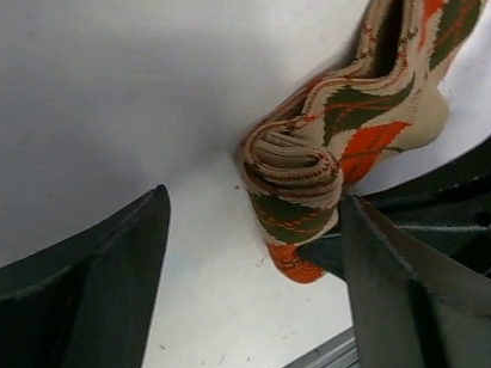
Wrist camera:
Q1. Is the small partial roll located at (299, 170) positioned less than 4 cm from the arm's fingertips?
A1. Yes.

